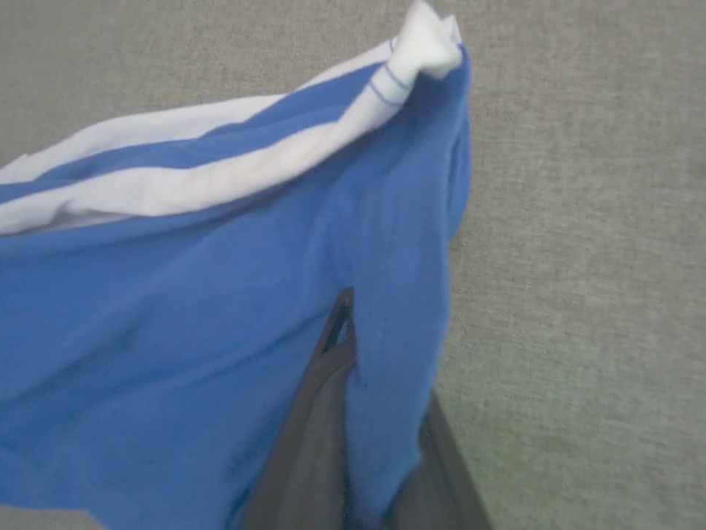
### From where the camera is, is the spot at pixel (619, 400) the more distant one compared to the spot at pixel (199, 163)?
nope

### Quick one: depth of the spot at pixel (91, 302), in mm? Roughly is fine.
148 mm

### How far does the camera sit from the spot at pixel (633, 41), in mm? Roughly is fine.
125 mm

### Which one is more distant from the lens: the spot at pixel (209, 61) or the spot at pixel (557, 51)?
the spot at pixel (209, 61)

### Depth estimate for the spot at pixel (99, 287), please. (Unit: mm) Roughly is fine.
149 mm

